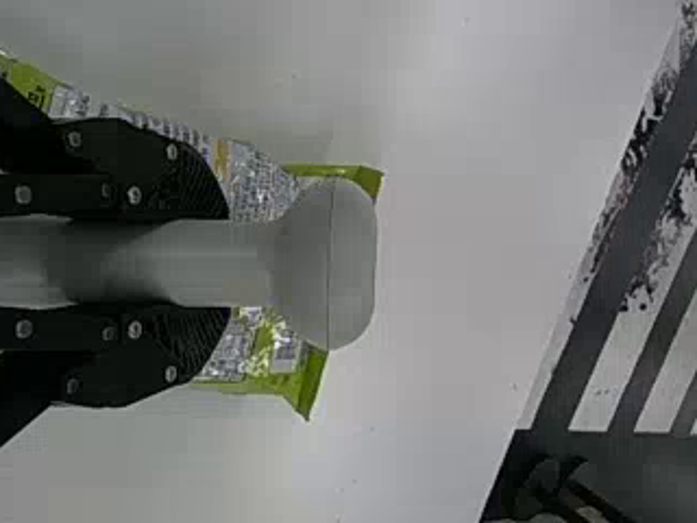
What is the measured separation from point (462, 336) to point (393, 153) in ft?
0.63

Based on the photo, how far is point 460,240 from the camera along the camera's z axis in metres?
0.40

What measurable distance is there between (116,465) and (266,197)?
0.20 metres

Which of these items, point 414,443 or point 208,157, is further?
point 414,443

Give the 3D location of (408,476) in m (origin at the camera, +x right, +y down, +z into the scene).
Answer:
(0.059, 0.209, 0.457)

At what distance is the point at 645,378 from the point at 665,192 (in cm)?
106.8

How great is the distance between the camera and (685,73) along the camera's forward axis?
6.040 feet

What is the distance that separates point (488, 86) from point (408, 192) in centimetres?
11.1

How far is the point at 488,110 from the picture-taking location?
379 mm

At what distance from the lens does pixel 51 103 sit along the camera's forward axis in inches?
7.92

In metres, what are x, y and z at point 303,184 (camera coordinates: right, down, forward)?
(-0.027, -0.047, 0.292)

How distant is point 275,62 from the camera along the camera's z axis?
285 millimetres

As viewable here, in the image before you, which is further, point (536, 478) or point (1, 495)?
point (536, 478)

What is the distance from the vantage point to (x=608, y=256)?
192.5 cm

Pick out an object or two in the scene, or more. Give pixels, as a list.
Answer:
- grey scanner (329,262)

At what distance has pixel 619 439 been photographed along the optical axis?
251.9 cm

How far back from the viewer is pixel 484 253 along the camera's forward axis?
424 mm

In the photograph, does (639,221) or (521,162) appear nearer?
(521,162)
